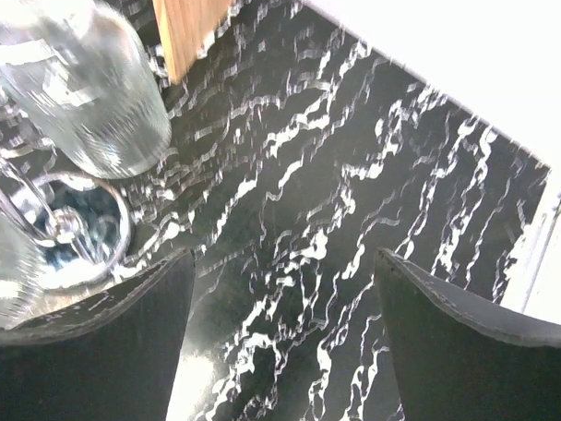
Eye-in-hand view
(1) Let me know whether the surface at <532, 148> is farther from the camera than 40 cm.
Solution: yep
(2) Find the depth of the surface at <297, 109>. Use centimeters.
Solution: 54.9 cm
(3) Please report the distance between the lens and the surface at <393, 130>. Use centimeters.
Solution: 56.4 cm
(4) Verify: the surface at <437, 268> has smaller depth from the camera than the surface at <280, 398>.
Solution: nope
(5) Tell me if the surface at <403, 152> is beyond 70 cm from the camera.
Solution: nope
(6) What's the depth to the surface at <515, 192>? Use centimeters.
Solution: 56.3 cm
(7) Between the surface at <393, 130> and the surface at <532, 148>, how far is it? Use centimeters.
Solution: 24.6 cm
